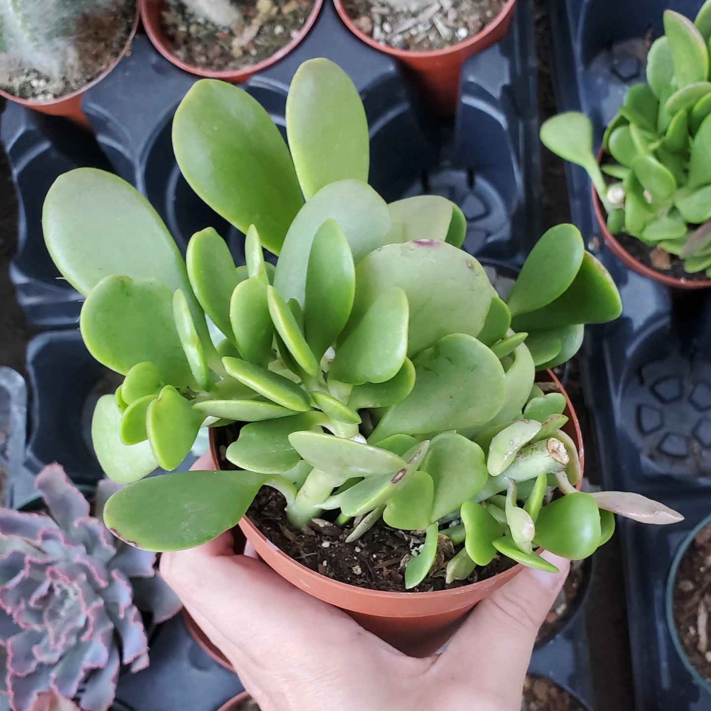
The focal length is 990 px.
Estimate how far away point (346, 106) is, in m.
0.269
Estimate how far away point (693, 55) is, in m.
0.373
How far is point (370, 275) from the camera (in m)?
0.247
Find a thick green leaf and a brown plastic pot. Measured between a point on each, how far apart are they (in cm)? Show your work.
Thick green leaf: at (236, 160), depth ≈ 26.3 cm
Brown plastic pot: at (397, 609), depth ≈ 27.5 cm
Offset across the image ≈ 13.0 cm
Depth offset = 27.5 - 26.3 = 1.2 cm
Distance = √(offset across the image² + depth offset²) = √(13.0² + 1.2²) = 13.1 cm
